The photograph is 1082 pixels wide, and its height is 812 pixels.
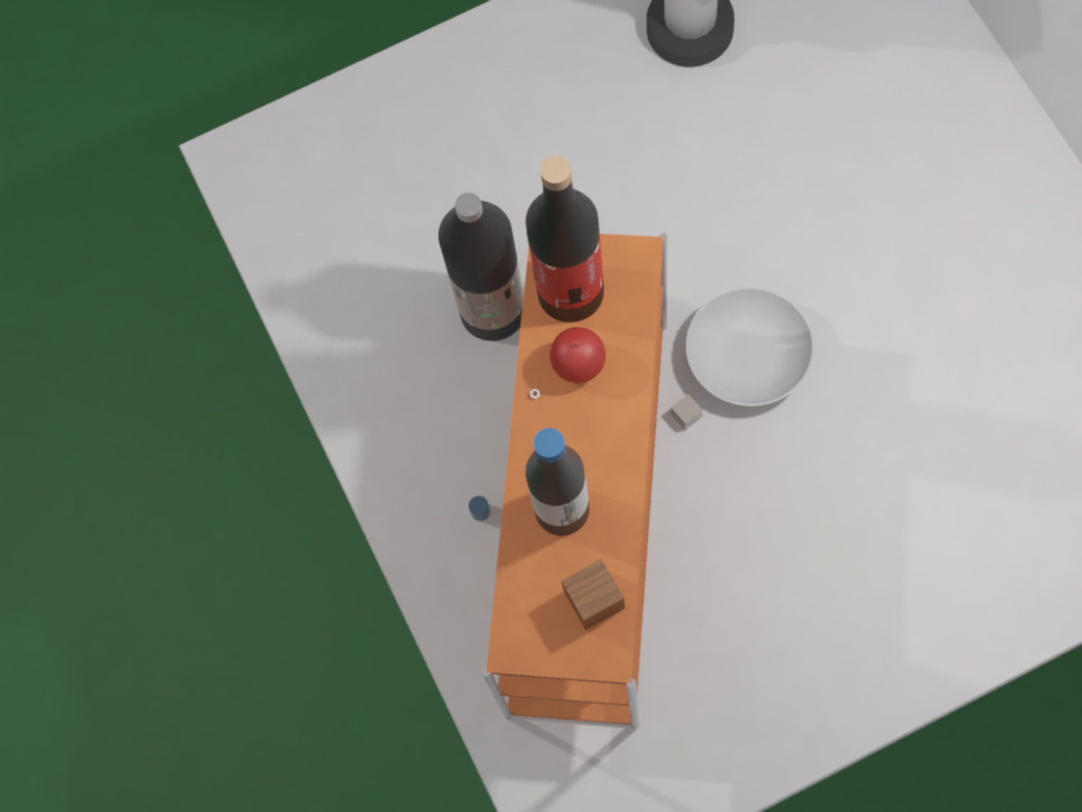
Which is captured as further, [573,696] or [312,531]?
[312,531]

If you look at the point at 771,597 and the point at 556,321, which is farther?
the point at 771,597

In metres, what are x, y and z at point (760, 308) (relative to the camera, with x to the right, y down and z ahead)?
(0.281, -0.125, 2.226)

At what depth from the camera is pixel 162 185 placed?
3.130 m

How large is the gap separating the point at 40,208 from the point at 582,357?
1.592m

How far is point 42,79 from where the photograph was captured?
126.78 inches

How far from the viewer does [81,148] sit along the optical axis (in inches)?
124.66

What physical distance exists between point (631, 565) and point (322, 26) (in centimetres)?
168.9

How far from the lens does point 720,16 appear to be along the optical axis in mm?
2352

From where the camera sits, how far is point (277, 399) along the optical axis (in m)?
2.977

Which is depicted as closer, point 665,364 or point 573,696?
point 573,696

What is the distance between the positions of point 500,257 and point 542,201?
0.290m

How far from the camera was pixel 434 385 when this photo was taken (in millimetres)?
2239

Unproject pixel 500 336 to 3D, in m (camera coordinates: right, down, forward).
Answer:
(-0.052, -0.089, 2.244)

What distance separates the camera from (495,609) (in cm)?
185.6

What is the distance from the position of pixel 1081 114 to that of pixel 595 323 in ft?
2.410

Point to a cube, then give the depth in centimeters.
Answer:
[686, 411], 217.5 centimeters

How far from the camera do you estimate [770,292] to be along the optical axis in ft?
7.248
